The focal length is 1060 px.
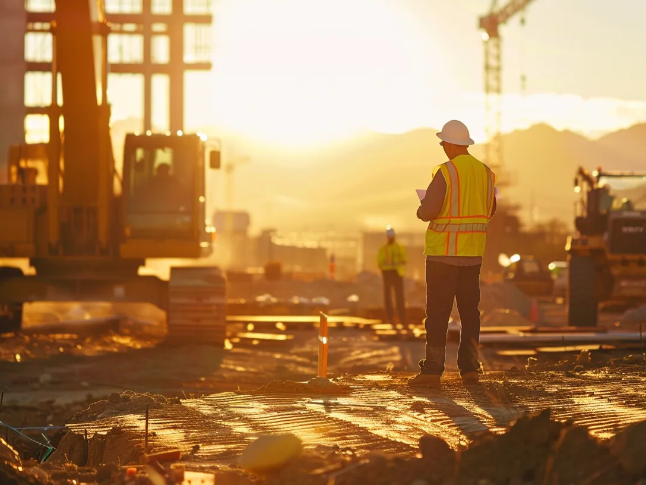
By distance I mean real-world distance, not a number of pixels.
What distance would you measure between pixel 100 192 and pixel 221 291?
2450mm

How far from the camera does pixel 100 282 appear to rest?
17480mm

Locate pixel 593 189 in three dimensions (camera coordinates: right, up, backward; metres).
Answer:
(5.00, 0.97, -19.71)

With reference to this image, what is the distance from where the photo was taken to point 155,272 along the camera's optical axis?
41756mm

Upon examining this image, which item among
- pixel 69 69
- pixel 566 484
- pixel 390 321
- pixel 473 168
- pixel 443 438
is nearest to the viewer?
pixel 566 484

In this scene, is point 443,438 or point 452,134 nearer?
point 443,438

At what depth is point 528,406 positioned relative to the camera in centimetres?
709

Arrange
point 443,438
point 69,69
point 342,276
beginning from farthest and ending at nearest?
point 342,276 → point 69,69 → point 443,438

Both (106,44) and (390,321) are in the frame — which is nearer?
(106,44)

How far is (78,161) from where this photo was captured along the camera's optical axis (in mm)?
16384

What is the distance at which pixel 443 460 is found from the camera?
195 inches

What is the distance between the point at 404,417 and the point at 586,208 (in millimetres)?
13961

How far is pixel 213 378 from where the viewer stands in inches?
540

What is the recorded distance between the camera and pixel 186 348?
649 inches

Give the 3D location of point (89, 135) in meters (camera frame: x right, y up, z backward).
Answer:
(-3.58, 1.64, -16.17)

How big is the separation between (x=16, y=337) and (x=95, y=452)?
12845 mm

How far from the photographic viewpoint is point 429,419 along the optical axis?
666 centimetres

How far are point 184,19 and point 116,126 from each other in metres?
40.2

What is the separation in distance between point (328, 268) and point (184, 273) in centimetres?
5228

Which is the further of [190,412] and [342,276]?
[342,276]

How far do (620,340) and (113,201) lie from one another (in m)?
8.19

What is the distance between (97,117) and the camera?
52.6ft

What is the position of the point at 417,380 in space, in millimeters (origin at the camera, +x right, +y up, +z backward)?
(743, -1090, -8383)
